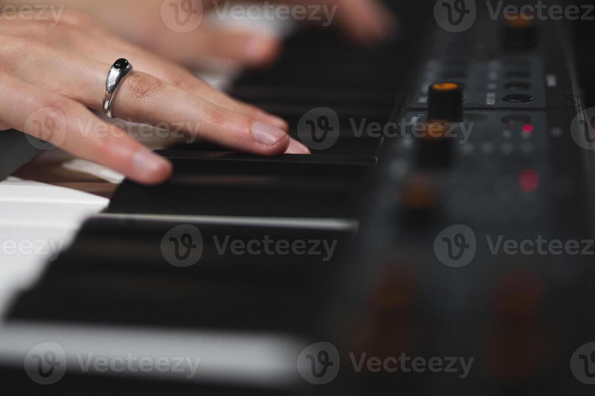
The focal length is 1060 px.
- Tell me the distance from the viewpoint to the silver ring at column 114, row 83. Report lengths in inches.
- ~13.5 inches
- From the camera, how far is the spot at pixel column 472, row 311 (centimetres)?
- ~24.3 centimetres
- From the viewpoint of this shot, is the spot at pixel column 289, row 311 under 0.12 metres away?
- No
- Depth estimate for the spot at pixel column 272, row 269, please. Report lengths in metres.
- ~0.266 metres
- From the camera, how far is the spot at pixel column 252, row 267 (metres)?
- ~0.268 metres
